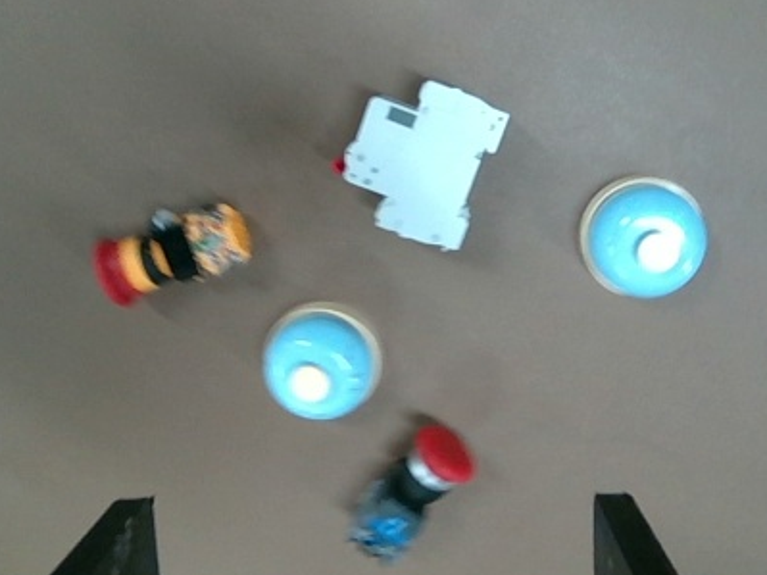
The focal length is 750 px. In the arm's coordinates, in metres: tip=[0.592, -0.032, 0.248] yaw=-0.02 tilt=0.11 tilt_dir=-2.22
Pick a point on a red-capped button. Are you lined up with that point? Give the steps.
Red-capped button: at (443, 450)
Going straight down, the gripper lands at: (429, 252)
Error right in the picture ≈ 0.008 m
Error up in the picture ≈ -0.107 m
Picture right, in the arm's axes = (cos(yaw), sin(yaw)) = (cos(-0.02), sin(-0.02)) = (1.000, -0.020)
Picture up, in the arm's axes = (-sin(yaw), cos(yaw)) = (0.020, 1.000)
Move = error right * picture right + error up * picture up = 0.008 * (1.000, -0.020) + (-0.107) * (0.020, 1.000) = (0.006, -0.107) m
Goal = tip + move = (0.592, -0.032) + (0.006, -0.107) = (0.598, -0.139) m
Length of the move = sqrt(0.006^2 + (-0.107)^2) = 0.107 m
Lined up (within 0.02 m)? 0.107 >= 0.02, so no
